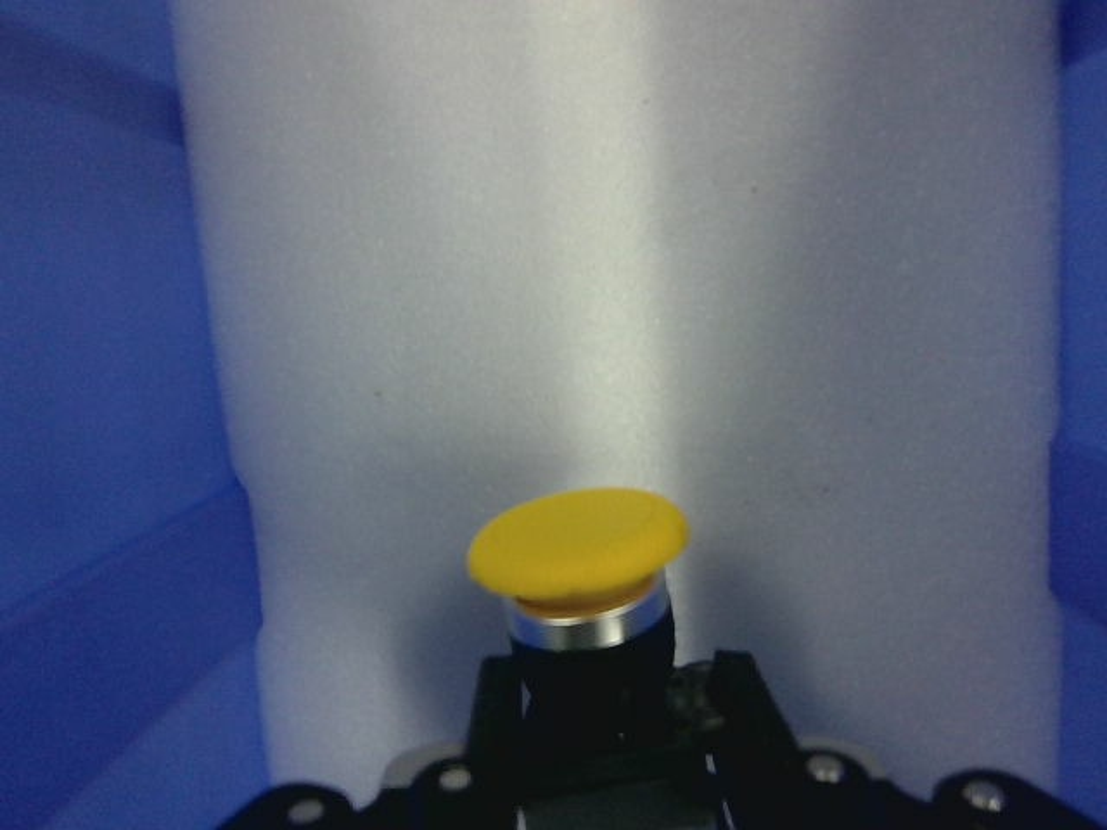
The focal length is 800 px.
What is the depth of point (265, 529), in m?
0.194
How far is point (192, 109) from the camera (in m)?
0.180
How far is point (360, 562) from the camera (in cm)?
19.4
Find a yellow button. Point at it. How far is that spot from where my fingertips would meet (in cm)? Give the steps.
Where the fingertips would meet: pixel (616, 704), depth ≈ 16.0 cm
Yellow button: pixel (578, 545), depth ≈ 14.7 cm
Ahead = object depth − fingertip depth = 14.7 − 16.0 = -1.3 cm
Right of the fingertips ≈ -0.8 cm
Down from the fingertips ≈ -3.4 cm
Distance = √(ahead² + right² + down²) = √((-1.3)² + (-0.8)² + (-3.4)²) = 3.7 cm
